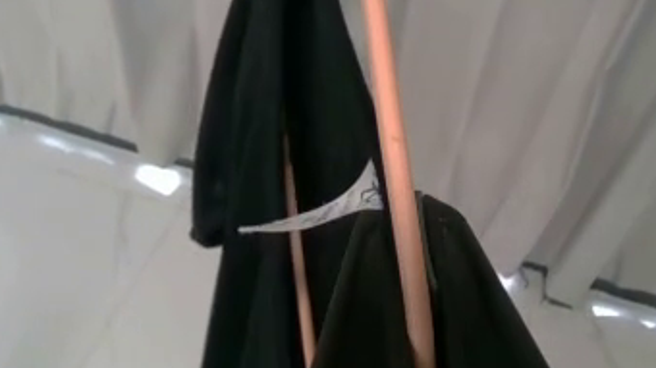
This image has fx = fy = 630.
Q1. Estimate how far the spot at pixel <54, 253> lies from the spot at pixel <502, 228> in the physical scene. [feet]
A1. 3.0

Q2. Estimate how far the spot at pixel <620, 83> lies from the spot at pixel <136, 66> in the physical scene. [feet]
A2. 2.9

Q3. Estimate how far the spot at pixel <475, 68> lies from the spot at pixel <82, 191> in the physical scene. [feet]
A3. 2.8

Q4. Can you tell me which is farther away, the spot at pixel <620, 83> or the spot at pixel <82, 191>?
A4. spot at pixel <82, 191>

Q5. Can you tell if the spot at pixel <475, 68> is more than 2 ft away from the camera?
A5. Yes.

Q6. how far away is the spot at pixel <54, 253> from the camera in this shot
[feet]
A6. 4.1

